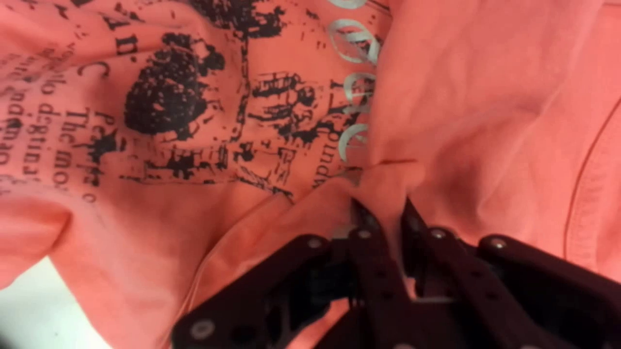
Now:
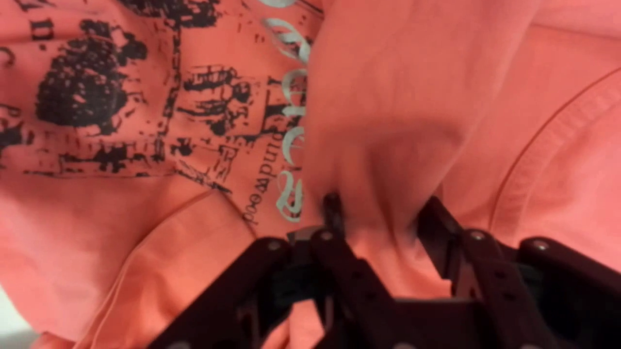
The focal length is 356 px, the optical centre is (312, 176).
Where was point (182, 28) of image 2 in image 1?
[249, 38]
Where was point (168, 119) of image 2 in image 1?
[241, 125]
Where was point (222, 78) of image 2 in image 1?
[287, 84]
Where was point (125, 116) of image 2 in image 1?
[203, 122]
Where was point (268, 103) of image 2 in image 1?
[331, 106]
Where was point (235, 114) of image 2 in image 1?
[300, 117]
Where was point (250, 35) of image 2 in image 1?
[312, 42]
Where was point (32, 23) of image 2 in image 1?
[117, 40]
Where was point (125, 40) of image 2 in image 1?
[207, 52]
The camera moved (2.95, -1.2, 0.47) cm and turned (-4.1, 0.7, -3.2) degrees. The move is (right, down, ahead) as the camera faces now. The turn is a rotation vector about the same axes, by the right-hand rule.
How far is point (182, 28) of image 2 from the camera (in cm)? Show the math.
Match in image 1: (249, 38)
Lens distortion: small
Corrected for the turn = (249, 38) rotated by (4.1, -0.7, 3.2) degrees = (251, 4)
Disparity in x = 251 − 182 = 69 px
Pixels from centre = 251 − 312 = -61 px
Depth = (focal length × move right − pixels from centre × move ahead) / disparity = (356 × 2.95 − (-61) × 0.47) / 69 = (1050.2 − (-28.67)) / 69 = 1078.87 / 69 = 15.6 cm
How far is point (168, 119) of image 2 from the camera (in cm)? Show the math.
Match in image 1: (241, 125)
Lens distortion: small
Corrected for the turn = (241, 125) rotated by (4.1, -0.7, 3.2) degrees = (239, 94)
Disparity in x = 239 − 168 = 71 px
Pixels from centre = 239 − 312 = -73 px
Depth = (focal length × move right − pixels from centre × move ahead) / disparity = (356 × 2.95 − (-73) × 0.47) / 71 = (1050.2 − (-34.31)) / 71 = 1084.51 / 71 = 15.3 cm
